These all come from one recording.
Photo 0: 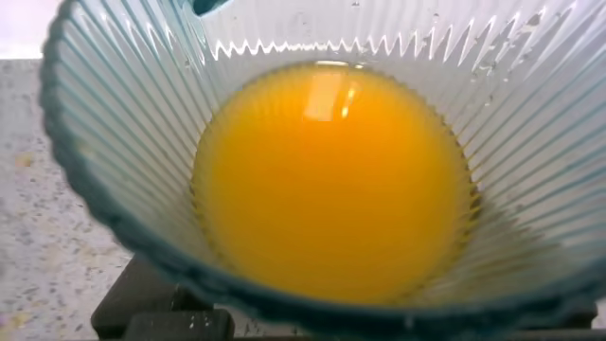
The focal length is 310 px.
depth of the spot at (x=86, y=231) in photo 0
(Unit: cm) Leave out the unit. 17.0
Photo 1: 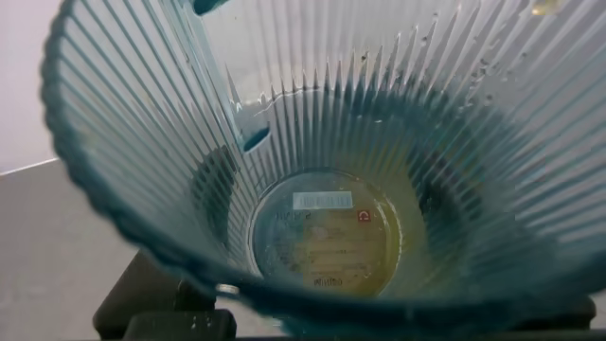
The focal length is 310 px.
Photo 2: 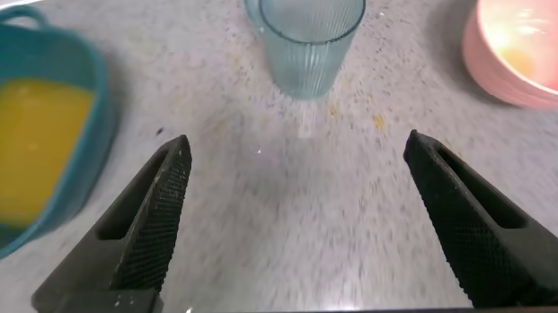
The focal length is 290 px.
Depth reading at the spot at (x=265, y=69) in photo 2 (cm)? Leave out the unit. 33.2
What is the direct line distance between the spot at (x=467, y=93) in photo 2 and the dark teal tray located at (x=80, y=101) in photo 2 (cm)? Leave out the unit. 43.3
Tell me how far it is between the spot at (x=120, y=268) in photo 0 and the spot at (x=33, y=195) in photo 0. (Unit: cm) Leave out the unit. 8.0
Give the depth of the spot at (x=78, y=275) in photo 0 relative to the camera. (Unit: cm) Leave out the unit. 15.8
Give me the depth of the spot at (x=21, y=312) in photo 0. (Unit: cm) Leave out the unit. 15.0
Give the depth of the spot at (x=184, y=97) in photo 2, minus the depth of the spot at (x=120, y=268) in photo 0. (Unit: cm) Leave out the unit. 16.9
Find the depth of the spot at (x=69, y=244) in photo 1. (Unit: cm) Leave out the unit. 49.2
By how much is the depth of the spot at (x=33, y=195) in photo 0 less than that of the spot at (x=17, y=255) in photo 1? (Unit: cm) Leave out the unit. 35.5
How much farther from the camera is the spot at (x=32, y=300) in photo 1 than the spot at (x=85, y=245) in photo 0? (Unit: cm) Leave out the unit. 30.5
